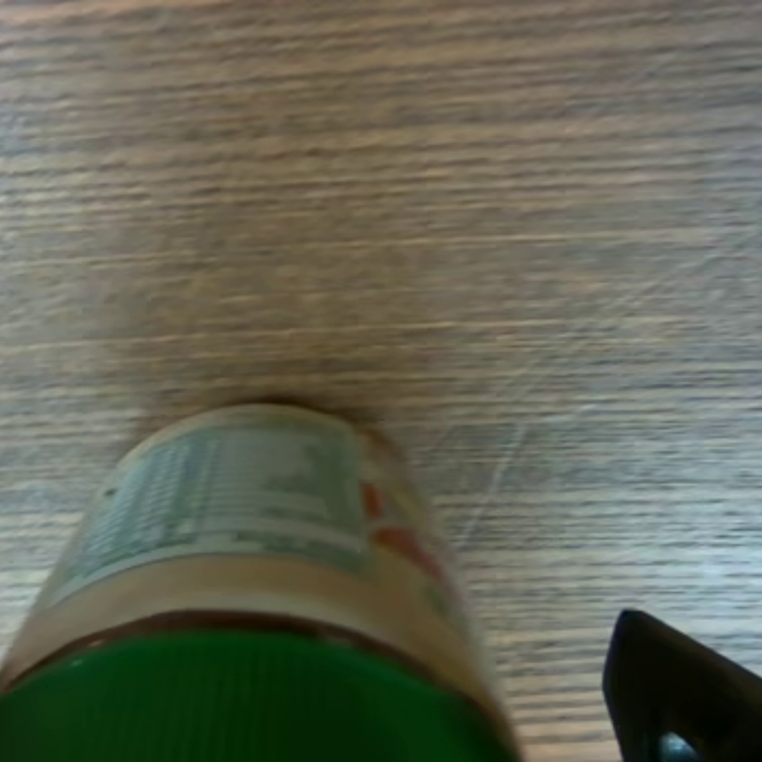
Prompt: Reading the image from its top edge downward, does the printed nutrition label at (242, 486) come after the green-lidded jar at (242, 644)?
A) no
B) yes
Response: A

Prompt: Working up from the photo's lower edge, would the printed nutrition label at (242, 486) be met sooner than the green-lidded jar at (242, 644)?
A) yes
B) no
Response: B

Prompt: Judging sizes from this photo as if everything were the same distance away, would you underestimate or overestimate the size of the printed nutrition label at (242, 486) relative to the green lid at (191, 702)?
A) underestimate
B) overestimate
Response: A

